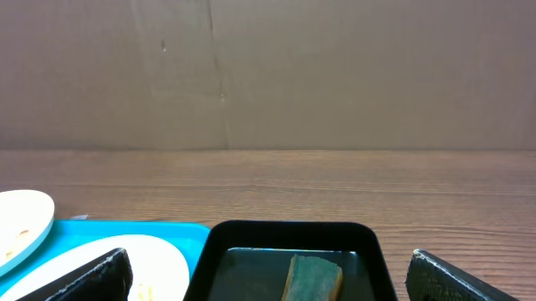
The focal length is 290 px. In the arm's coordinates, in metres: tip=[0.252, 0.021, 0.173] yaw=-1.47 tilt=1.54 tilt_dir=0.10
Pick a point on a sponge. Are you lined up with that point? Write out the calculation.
Sponge: pixel (308, 284)
Where the gripper would land if it went straight down: below the image
Offset right in the image ≈ 0.030 m
Offset up in the image ≈ 0.127 m
Image right, in the arm's axes = (cos(yaw), sin(yaw)) = (cos(-1.47), sin(-1.47)) = (0.101, -0.995)
Image up, in the arm's axes = (-sin(yaw), cos(yaw)) = (0.995, 0.101)
Move = offset right × image right + offset up × image up = 0.030 × (0.101, -0.995) + 0.127 × (0.995, 0.101) = (0.129, -0.017) m
Target = tip + move = (0.252, 0.021) + (0.129, -0.017) = (0.381, 0.004) m
Length of the move = √(0.129² + (-0.017)²) = 0.130 m
Lined up (within 0.02 m)? 0.130 ≥ 0.02, so no
